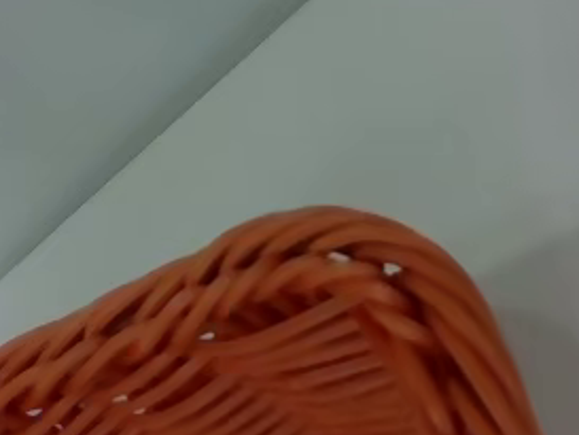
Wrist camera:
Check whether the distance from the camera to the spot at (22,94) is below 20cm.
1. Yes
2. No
2.
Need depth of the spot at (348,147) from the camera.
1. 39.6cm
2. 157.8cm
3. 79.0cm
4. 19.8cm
1.
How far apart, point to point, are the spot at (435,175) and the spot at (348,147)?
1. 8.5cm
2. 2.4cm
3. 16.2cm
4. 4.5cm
4.
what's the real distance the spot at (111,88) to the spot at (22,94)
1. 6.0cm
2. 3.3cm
2.
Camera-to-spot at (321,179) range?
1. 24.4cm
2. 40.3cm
2.
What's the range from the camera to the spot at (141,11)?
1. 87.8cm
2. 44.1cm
2.
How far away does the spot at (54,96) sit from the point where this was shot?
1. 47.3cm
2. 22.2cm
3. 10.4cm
1.
